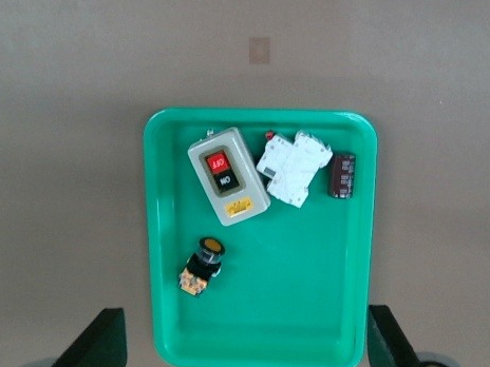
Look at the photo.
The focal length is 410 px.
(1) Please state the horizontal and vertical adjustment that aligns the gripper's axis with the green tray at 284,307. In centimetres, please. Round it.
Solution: 2 centimetres to the right, 16 centimetres down
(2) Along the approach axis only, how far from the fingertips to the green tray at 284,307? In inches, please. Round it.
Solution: approximately 14 inches
